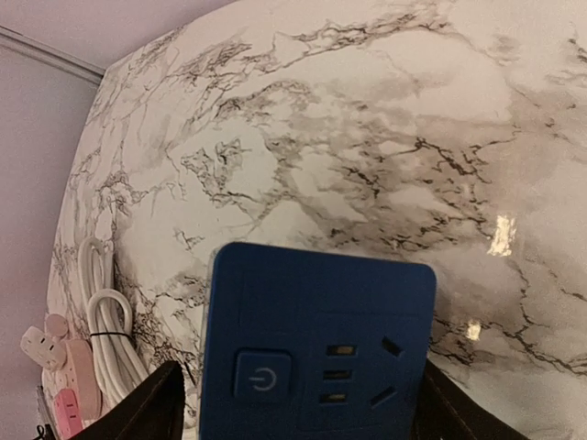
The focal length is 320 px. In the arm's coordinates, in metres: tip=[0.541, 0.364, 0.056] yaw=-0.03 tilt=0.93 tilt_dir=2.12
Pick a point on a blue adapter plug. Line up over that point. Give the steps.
Blue adapter plug: at (316, 336)
Spot straight below the gripper: (289, 378)
Gap right in the image ≈ 0.019 m
Gap up in the image ≈ 0.016 m
Image right, in the arm's axes = (cos(yaw), sin(yaw)) = (cos(-0.03), sin(-0.03)) = (1.000, -0.030)
Image up, in the arm's axes = (-sin(yaw), cos(yaw)) = (0.030, 1.000)
Move = gap right · image right + gap up · image up = 0.019 · (1.000, -0.030) + 0.016 · (0.030, 1.000) = (0.019, 0.015) m
New position = tip + move = (0.541, 0.364) + (0.019, 0.015) = (0.560, 0.379) m
Length of the move = √(0.019² + 0.015²) = 0.024 m
Lined up already (within 0.02 m)? 0.024 ≥ 0.02, so no
